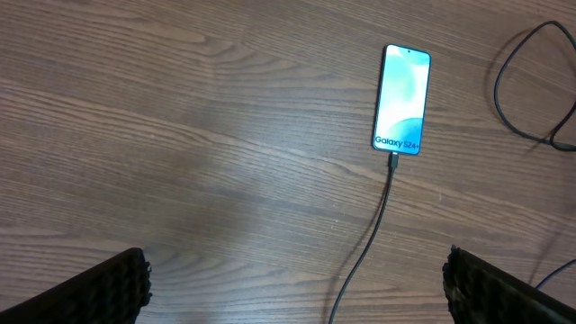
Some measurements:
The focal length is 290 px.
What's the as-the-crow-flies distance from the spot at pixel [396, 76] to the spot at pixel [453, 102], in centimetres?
10.9 centimetres

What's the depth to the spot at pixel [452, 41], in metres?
0.459 metres

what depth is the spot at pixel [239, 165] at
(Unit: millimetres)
393 millimetres

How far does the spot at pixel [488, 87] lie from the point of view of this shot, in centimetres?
47.0 centimetres

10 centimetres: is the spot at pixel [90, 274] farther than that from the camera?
no

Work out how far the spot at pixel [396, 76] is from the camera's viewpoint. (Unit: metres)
0.429 metres

